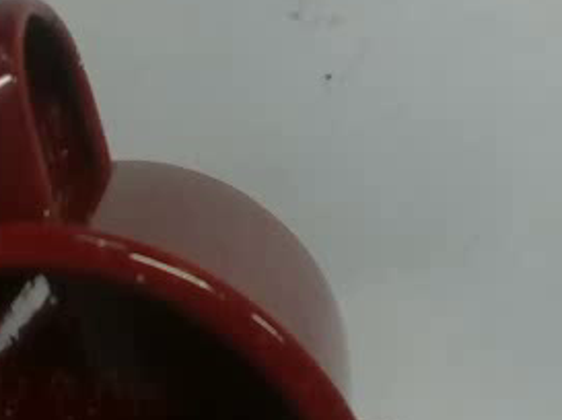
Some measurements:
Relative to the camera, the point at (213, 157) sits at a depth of 29.0cm.
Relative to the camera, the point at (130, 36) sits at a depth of 29.2cm.
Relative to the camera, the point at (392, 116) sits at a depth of 28.4cm.
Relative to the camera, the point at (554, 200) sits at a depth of 28.0cm.
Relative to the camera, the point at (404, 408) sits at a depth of 28.5cm.
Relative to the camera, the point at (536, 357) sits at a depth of 28.1cm.
